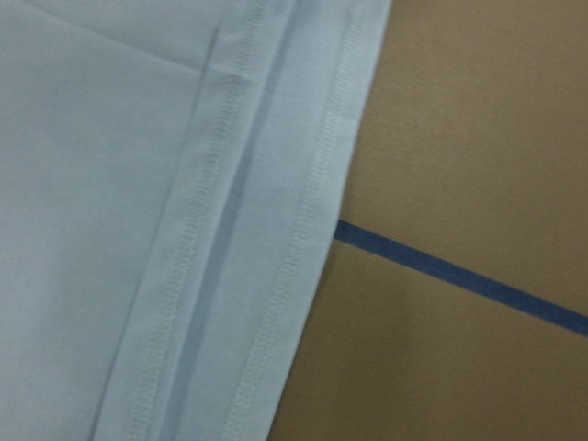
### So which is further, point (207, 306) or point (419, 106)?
point (419, 106)

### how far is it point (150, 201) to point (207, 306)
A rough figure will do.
5cm

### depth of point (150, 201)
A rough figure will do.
19cm

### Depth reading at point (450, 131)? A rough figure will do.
23cm

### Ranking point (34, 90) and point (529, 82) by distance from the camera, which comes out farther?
point (529, 82)

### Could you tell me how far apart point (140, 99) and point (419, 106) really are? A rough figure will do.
14cm

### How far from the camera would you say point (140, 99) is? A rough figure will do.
20cm

